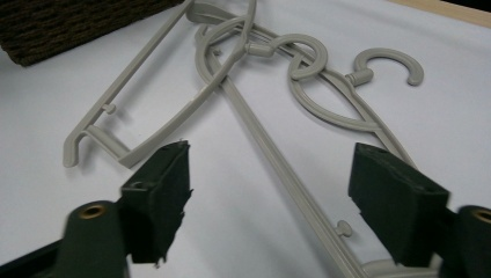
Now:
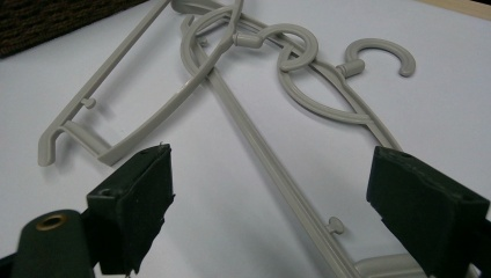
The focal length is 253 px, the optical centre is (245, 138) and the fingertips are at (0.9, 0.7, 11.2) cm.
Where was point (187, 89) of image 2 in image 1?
[202, 96]
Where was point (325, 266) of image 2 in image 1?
[334, 267]
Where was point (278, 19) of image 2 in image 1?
[289, 29]
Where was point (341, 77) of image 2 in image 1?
[350, 85]
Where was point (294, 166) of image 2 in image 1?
[304, 171]
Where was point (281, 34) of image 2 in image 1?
[292, 43]
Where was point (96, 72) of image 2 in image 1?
[116, 79]
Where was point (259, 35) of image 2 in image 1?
[271, 44]
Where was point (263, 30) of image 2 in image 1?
[274, 40]
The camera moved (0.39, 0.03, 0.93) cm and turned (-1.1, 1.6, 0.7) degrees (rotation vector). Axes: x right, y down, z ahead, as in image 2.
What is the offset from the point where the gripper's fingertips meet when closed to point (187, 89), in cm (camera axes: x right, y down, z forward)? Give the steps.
Same point in image 1: (202, 96)
Lens distortion: small
Without the rotation = (202, 96) rotated by (1.1, -1.6, -0.7) degrees = (194, 91)
Disparity in x = 194 - 187 = 7 px, too small to triangulate
Estimated depth: about 22.7 cm
Right of the camera = (x - centre x) * depth / focal length = (187 - 245) * 22.7 / 253 = -5.2 cm
Down from the camera = (y - centre y) * depth / focal length = (89 - 138) * 22.7 / 253 = -4.4 cm
Offset = (right, down, depth) - fingertips = (-5.2, -4.4, 22.7) - (0.9, 0.7, 11.2) = (-6.1, -5.1, 11.5) cm
Between the fingers? no
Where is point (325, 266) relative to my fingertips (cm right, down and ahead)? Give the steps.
Same point in image 1: (334, 267)
Lens distortion: small
Without the rotation = (334, 267) rotated by (1.1, -1.6, -0.7) degrees = (327, 259)
Disparity in y = 259 - 266 = -7 px, too small to triangulate
Estimated depth: about 14.1 cm
Right of the camera: about 4.6 cm
Down from the camera: about 7.2 cm
Offset = (right, down, depth) - fingertips = (4.6, 7.2, 14.1) - (0.9, 0.7, 11.2) = (3.7, 6.5, 2.9) cm
Between the fingers? no
